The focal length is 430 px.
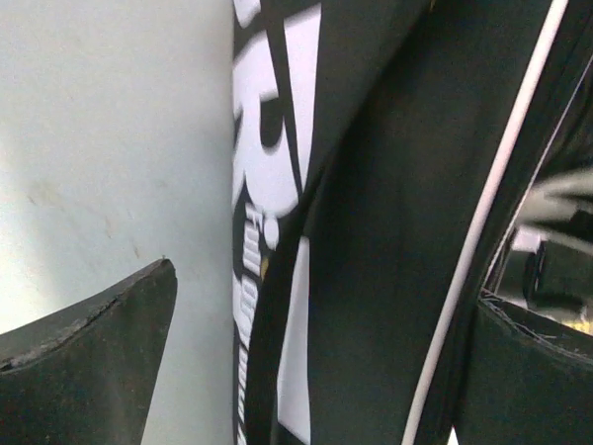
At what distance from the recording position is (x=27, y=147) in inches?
7.16

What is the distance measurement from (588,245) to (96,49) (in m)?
0.282

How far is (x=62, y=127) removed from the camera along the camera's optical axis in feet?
0.628

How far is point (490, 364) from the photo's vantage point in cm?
9.4

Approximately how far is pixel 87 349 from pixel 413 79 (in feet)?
0.308

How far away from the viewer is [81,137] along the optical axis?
0.197 metres

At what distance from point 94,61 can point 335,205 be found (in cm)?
14.9

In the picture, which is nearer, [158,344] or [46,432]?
[46,432]

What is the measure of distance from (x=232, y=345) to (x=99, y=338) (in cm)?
18.0

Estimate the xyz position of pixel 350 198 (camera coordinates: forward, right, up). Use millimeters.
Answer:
(118, 15, 7)

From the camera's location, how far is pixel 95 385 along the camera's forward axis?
0.093 m

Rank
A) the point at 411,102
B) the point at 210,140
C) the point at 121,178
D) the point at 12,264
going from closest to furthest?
the point at 411,102
the point at 12,264
the point at 121,178
the point at 210,140

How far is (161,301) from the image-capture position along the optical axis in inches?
5.37

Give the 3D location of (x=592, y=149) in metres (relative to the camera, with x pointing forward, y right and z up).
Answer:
(0.216, 0.154, 0.038)

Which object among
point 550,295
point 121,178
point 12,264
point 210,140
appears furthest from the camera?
point 550,295

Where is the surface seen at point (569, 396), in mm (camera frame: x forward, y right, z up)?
(66, 44, -28)

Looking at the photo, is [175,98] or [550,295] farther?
[550,295]

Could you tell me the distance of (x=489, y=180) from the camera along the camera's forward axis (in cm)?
8.9

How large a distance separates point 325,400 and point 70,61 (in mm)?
180

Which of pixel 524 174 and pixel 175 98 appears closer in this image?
pixel 524 174

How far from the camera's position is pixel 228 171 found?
257 mm

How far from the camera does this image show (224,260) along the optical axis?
26.0cm

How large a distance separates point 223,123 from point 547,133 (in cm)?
19.7
